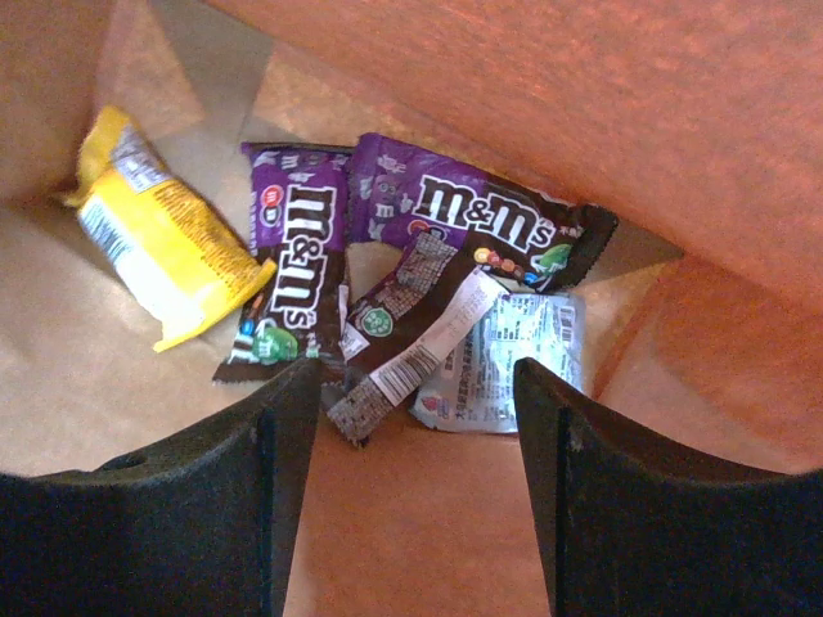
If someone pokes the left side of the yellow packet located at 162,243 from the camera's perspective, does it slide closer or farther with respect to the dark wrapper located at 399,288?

Closer.

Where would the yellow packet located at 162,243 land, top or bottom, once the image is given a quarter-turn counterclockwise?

Bottom.

